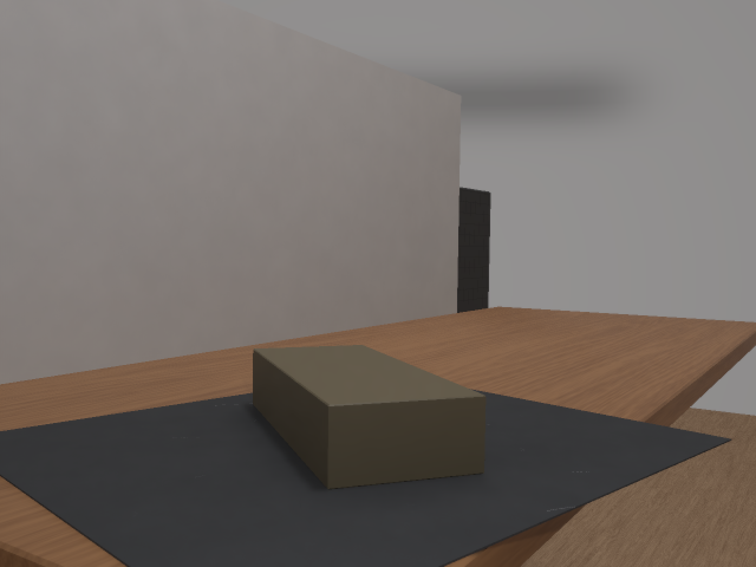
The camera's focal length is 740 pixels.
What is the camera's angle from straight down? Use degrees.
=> 87 degrees
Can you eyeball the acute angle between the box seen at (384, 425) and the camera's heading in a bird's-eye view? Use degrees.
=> 20 degrees
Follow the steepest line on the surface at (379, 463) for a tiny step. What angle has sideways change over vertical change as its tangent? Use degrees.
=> 0 degrees
